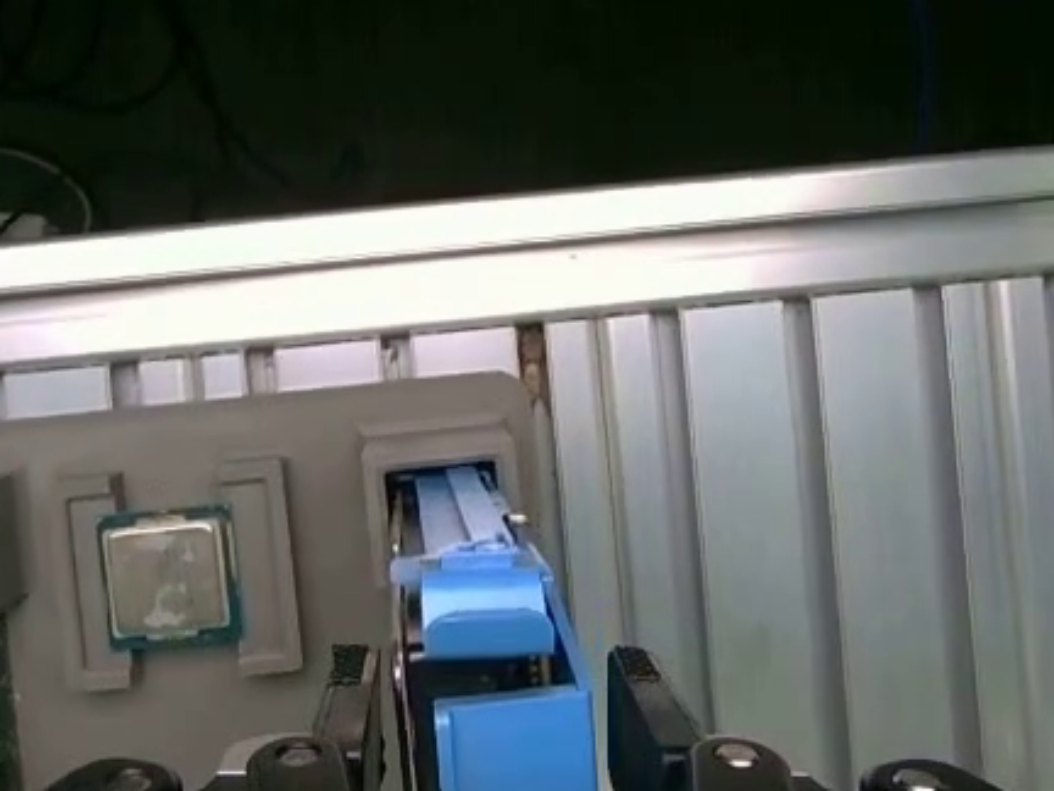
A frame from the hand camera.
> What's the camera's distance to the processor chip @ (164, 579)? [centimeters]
26.2 cm.
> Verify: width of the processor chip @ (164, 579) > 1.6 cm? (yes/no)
Yes.
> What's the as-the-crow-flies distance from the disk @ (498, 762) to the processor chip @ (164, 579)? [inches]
6.3 in.
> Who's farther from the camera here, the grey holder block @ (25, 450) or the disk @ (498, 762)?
The grey holder block.
